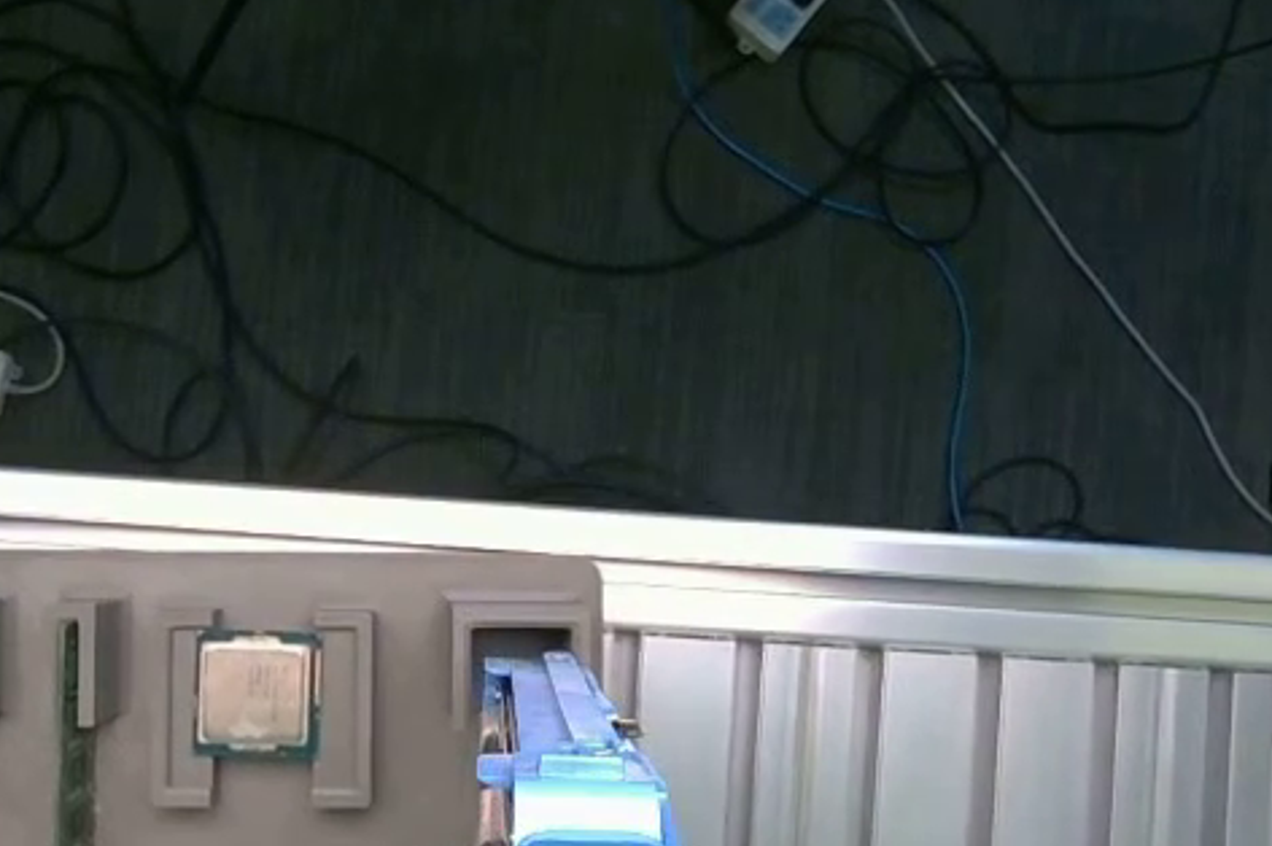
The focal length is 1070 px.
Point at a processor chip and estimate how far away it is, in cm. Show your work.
Pixel: (257, 674)
Opposite edges: (197, 692), (315, 696)
Size in pixels = √((315 − 197)² + (696 − 692)²) = 118 px
Real size ≈ 3.5 cm
Depth = focal length × real size ÷ size in pixels = 1070 × 3.5 ÷ 118 = 31.7 cm
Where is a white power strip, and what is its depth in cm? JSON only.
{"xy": [772, 20], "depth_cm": 117.8}
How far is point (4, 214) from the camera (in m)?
1.160
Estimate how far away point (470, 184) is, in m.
1.177
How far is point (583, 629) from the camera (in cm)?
30.3
